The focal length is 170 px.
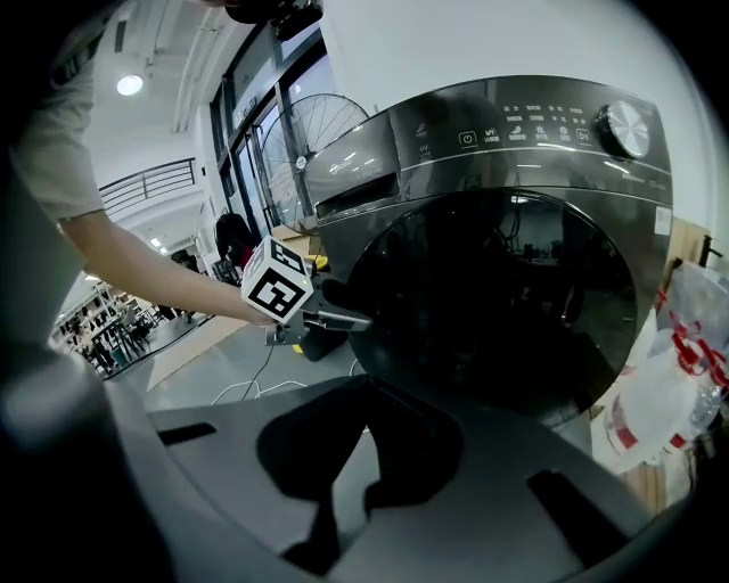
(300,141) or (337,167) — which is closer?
(337,167)

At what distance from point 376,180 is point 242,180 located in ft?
11.404

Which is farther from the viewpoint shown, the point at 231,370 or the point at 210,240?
the point at 210,240

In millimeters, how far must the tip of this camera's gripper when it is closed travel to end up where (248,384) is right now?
1197

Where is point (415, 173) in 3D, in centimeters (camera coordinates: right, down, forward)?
(6.0, -14.7, 18.6)

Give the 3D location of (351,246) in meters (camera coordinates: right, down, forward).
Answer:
(-0.028, -0.082, 0.308)

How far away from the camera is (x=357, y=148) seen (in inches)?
8.40

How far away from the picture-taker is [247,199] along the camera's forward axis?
2443mm

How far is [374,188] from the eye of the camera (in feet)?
0.773

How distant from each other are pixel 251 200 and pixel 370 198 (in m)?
3.204

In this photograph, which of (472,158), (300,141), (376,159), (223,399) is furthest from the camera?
(300,141)

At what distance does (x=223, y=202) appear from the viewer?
2.833 metres

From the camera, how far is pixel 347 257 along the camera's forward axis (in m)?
0.328

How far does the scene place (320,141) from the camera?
128.2 cm

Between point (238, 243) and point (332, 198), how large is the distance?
2.954m

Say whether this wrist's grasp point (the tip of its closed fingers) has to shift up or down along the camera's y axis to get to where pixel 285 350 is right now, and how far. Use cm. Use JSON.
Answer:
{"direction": "down", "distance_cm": 37.2}

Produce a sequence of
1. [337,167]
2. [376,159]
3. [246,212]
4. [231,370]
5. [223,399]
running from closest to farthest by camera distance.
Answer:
[376,159]
[337,167]
[223,399]
[231,370]
[246,212]

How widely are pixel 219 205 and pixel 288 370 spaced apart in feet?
13.094

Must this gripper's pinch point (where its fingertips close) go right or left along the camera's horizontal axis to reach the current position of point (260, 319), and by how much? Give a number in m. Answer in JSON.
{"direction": "left", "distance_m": 0.158}

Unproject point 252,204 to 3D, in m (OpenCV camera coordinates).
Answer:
(-1.927, -1.463, 2.397)

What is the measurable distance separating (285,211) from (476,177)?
2411mm

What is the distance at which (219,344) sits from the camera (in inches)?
52.96

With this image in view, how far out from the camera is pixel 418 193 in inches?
7.71

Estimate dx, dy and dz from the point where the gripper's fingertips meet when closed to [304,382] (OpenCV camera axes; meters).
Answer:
(-0.339, 0.454, 0.756)

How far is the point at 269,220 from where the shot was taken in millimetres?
2212

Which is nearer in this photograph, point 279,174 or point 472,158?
point 472,158
